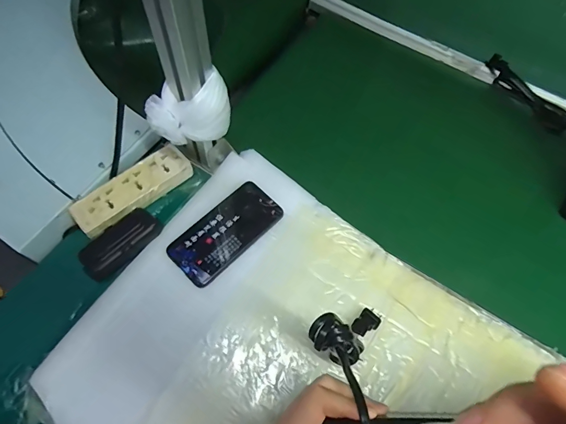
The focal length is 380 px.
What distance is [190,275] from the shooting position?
49.1cm

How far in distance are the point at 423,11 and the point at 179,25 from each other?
3.235 feet

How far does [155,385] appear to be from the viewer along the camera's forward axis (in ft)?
1.461

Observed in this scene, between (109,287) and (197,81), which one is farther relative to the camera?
(109,287)

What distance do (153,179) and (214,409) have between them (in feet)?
1.009

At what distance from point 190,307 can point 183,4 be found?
0.340 metres

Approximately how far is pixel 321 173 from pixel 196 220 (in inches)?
11.92

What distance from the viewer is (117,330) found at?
468 mm

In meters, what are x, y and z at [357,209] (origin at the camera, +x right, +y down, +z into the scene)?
(0.152, -0.005, 0.773)

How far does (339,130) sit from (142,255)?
43.2cm

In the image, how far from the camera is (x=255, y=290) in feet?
1.616

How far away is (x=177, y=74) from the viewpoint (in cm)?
41.7

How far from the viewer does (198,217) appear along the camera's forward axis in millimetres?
535

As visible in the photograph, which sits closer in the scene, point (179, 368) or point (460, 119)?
point (179, 368)

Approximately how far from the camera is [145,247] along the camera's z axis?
1.682 ft

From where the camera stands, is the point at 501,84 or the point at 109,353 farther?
the point at 501,84

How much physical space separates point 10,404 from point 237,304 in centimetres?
27.9

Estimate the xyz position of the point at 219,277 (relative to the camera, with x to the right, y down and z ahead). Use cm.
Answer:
(-8.3, 8.5, 49.6)

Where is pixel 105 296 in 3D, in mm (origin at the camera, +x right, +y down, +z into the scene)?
(-224, 107, 482)

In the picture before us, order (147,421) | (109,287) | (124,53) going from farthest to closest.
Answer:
(124,53) > (109,287) > (147,421)

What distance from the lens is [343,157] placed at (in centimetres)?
74.9

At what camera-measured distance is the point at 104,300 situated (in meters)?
0.481

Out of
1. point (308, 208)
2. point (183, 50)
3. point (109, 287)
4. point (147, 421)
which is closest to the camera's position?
point (183, 50)
